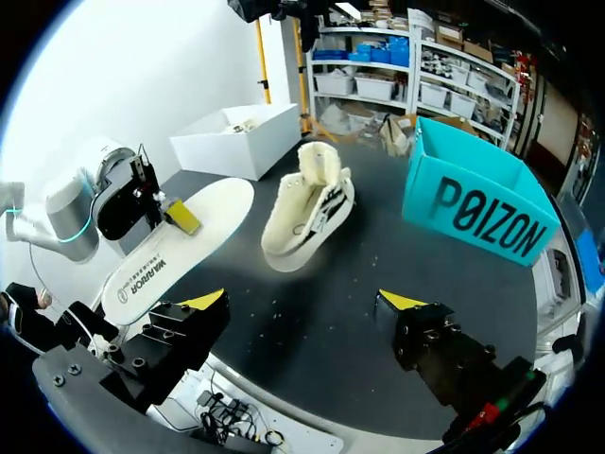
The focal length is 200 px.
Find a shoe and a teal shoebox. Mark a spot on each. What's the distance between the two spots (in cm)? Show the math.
Shoe: pixel (316, 207), depth ≈ 30.4 cm
Teal shoebox: pixel (471, 193), depth ≈ 25.8 cm
Difference in the image plane ≈ 28.1 cm
Depth difference = 30.4 - 25.8 = 4.6 cm
Distance = √(difference in the image plane² + depth difference²) = √(28.1² + 4.6²) = 28.5 cm
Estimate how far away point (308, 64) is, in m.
1.791
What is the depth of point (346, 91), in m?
1.814
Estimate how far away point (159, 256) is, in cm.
16.9
